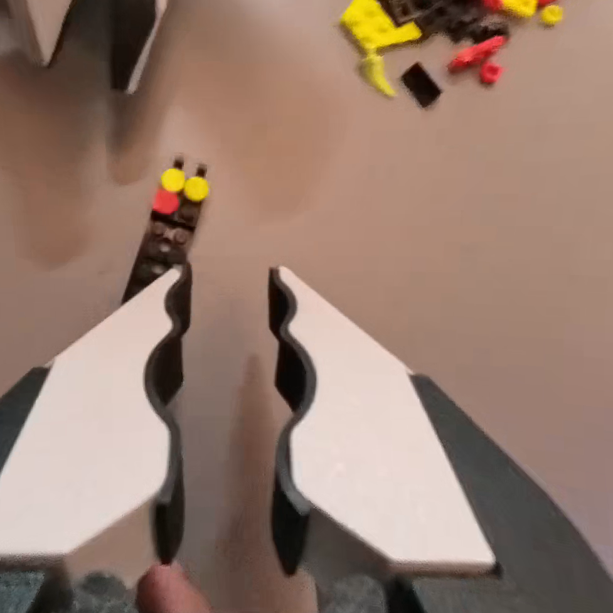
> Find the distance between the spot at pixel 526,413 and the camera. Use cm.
Approximately 20.7 centimetres
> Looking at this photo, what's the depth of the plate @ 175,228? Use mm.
Approximately 169 millimetres
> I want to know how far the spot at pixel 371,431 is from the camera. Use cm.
Approximately 8.3 centimetres
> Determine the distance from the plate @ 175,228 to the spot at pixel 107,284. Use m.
Approximately 0.030 metres
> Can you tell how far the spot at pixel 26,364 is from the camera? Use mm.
Approximately 149 millimetres
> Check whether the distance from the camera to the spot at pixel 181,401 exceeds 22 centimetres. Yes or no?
No
